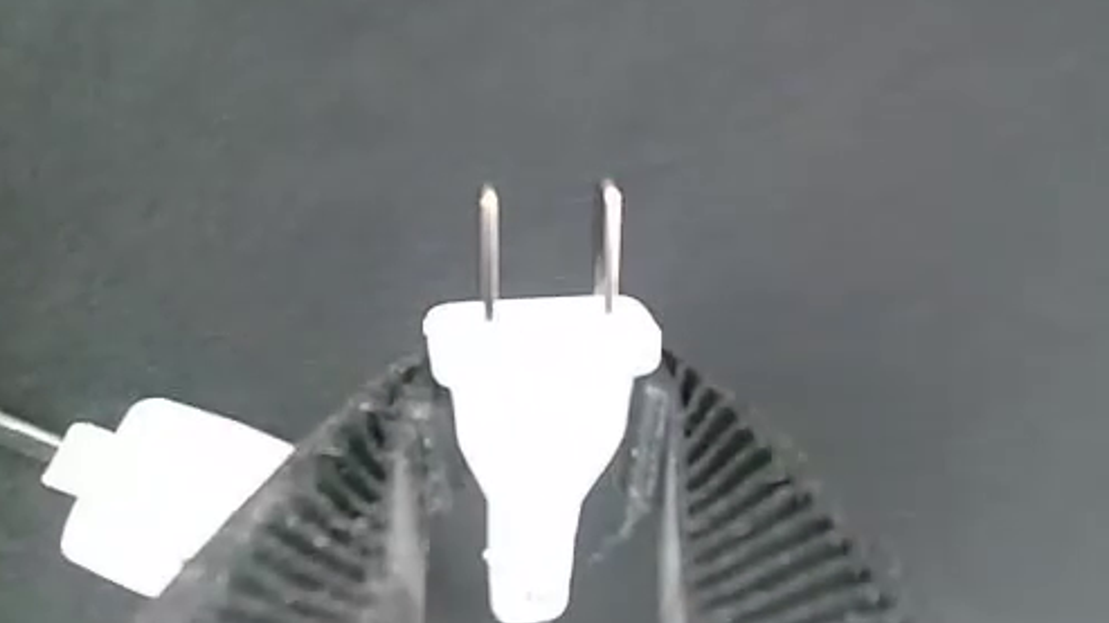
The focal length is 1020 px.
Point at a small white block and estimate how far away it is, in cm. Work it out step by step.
Position in the image: (142, 493)
Edges: (69, 560), (207, 412)
Apparent size = sqrt((207 - 69)^2 + (560 - 412)^2) = 202 px
Actual size: about 3.8 cm
Distance = focal length * actual size / apparent size = 1020 * 3.8 / 202 = 19.2 cm
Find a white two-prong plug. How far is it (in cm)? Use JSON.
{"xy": [543, 372], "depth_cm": 11.9}
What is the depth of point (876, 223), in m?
0.246
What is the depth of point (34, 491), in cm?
19.5
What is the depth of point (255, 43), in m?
0.193
